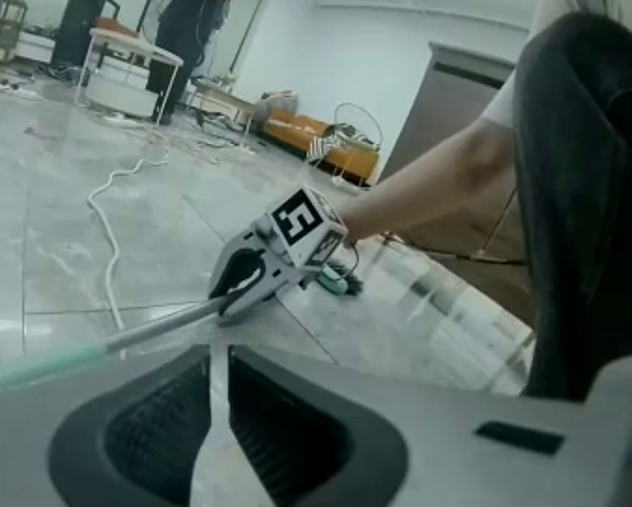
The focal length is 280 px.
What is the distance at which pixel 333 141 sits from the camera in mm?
3657

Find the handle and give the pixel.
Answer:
[158, 324]

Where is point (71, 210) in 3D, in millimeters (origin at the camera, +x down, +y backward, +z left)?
(-68, -389, 446)

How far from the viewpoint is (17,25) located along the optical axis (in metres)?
1.279

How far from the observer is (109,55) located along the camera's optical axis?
2413 millimetres

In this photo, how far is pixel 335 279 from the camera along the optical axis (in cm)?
68.2

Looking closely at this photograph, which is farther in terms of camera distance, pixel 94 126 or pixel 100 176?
pixel 94 126

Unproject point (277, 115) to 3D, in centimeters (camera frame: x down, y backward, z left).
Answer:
(-224.7, -424.8, 53.3)

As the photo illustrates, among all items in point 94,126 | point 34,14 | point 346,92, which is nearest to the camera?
point 94,126

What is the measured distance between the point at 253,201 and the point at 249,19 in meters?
4.580

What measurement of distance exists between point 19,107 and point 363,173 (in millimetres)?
3916

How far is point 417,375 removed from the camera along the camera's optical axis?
1.849ft

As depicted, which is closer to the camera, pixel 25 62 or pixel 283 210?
pixel 283 210

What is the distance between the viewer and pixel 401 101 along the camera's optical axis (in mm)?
3792

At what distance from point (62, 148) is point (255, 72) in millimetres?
4547

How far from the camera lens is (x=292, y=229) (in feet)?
1.104

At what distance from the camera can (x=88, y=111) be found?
3.467ft

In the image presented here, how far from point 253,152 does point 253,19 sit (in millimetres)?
3344
